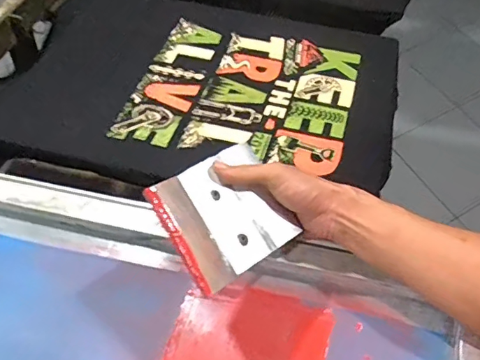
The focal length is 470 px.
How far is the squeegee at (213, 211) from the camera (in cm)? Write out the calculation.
Opposite edges: (193, 165), (253, 266)
Actual span ≈ 11.3 cm
Apparent span = √((253 - 193)² + (266 - 165)²) = 117 px
Depth = focal length · actual span / apparent span = 470 · 11.3 / 117 = 45.4 cm
